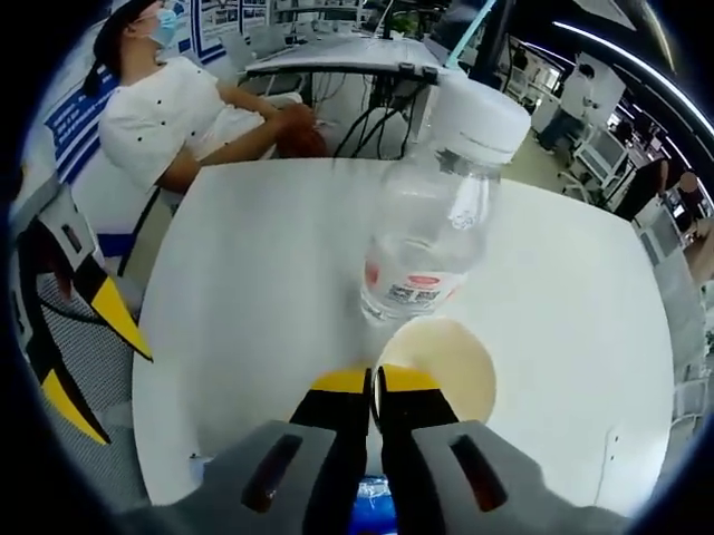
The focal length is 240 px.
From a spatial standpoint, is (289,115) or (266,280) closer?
(266,280)

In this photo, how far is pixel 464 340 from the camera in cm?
10.5

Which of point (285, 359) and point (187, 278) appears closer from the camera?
point (285, 359)

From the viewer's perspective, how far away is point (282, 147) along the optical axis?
1.775ft

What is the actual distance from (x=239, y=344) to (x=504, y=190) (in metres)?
0.406

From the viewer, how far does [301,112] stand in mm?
520

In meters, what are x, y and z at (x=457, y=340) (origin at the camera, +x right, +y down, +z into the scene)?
(0.045, 0.040, 0.107)

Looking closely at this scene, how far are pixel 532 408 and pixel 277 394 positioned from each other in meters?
0.239

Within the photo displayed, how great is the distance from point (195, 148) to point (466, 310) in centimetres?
60.1

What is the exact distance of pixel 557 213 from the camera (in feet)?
1.056

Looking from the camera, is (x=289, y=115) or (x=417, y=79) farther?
(x=289, y=115)

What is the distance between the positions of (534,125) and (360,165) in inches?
158.52

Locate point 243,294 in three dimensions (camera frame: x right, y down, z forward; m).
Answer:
(-0.113, 0.031, 0.192)

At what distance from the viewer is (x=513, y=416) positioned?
0.154 m

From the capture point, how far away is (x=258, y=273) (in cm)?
20.5

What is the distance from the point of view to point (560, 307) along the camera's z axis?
0.221m

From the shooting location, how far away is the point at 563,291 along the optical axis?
9.22 inches

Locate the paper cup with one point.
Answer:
(446,362)
